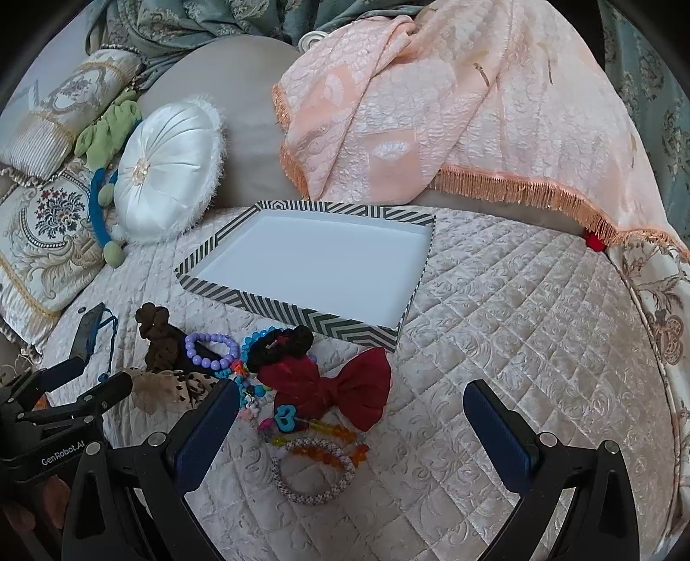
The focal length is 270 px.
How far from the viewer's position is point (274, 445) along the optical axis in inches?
7.35

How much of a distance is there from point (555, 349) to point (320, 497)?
0.269 m

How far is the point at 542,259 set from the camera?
0.328 metres

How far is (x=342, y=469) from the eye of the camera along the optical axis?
0.167 m

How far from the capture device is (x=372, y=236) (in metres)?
0.394

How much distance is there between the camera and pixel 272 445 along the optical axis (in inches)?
7.39

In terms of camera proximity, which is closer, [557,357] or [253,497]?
[253,497]

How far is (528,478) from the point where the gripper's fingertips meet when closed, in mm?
94

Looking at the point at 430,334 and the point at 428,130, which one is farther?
the point at 428,130

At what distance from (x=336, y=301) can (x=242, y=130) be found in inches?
19.57

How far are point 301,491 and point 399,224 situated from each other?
36.3 cm

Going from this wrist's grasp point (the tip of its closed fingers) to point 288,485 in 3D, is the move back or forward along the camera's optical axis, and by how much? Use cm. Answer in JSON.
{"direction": "forward", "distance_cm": 3.4}

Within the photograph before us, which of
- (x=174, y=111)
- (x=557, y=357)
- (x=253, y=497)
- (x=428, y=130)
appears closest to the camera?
(x=253, y=497)

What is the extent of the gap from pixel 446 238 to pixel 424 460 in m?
0.321

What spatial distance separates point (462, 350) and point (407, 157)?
34.2 centimetres

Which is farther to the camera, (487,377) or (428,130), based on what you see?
(428,130)

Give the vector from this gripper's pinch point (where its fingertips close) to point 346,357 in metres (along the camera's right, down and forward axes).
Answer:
(-0.002, 0.012, 0.120)

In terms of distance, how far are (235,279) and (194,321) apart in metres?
0.084

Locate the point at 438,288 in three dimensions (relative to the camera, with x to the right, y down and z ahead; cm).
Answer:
(10.9, -2.1, 30.7)

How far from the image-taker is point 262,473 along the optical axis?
0.559 ft

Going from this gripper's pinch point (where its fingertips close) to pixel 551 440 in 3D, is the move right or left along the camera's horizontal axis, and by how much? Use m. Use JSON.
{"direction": "right", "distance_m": 0.061}

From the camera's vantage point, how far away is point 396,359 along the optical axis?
24.1 cm

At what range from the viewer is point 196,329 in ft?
0.962

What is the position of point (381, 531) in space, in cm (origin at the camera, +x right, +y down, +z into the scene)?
(2.4, 15.6, 13.4)

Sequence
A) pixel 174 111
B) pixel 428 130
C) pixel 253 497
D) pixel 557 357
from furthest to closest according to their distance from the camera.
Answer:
pixel 174 111 → pixel 428 130 → pixel 557 357 → pixel 253 497

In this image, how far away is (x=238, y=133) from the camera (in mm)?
488

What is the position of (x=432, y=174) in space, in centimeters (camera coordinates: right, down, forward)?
(14.7, -22.9, 40.6)
